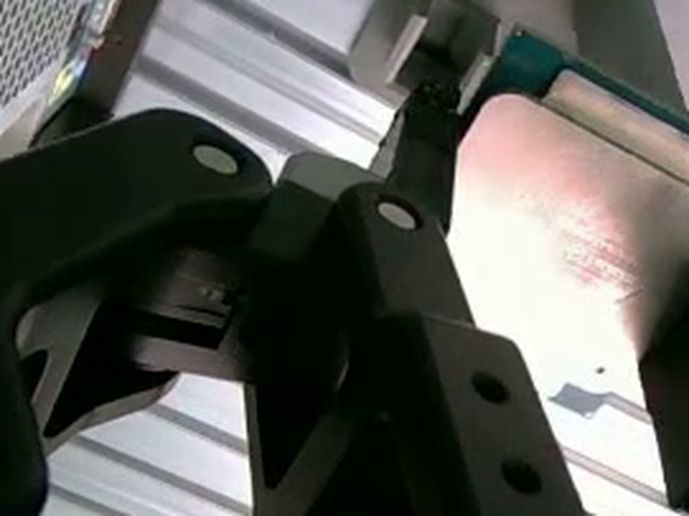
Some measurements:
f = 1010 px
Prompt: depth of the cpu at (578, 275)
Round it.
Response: 14 cm

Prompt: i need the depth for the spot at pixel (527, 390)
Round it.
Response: 9 cm

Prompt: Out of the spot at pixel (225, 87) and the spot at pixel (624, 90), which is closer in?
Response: the spot at pixel (624, 90)

